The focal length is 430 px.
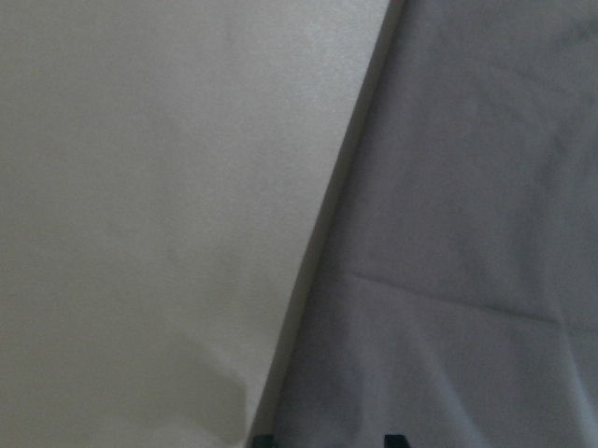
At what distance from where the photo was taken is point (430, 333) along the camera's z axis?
203mm

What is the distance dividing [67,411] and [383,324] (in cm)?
12.4

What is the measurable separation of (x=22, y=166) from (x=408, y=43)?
0.162 meters

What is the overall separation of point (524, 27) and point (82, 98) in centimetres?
21.7

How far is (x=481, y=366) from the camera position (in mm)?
218

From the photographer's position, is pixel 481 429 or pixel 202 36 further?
pixel 481 429

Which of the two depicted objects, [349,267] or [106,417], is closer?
[106,417]

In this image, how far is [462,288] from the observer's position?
21.1 cm

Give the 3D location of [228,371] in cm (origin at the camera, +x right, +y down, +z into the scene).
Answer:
(-2.7, 5.4, 16.2)

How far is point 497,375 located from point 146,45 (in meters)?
0.220

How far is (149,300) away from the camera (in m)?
0.150

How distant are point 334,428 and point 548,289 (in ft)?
0.470

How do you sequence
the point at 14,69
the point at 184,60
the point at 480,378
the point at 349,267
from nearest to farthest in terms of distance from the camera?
the point at 14,69 → the point at 184,60 → the point at 349,267 → the point at 480,378

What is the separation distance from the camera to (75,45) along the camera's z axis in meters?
0.140

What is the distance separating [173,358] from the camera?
6.06 inches

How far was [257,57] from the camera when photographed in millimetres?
166

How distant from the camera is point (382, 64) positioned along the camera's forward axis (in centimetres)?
19.1

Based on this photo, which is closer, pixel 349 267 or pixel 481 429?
pixel 349 267

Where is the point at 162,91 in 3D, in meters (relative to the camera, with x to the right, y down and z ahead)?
(-0.048, -0.047, 0.151)

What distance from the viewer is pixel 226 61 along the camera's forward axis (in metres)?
0.161

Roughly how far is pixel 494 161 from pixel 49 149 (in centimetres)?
19.6

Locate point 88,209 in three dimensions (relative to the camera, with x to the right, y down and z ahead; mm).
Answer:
(-69, -6, 142)

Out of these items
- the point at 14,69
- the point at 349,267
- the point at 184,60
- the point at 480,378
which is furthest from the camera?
the point at 480,378
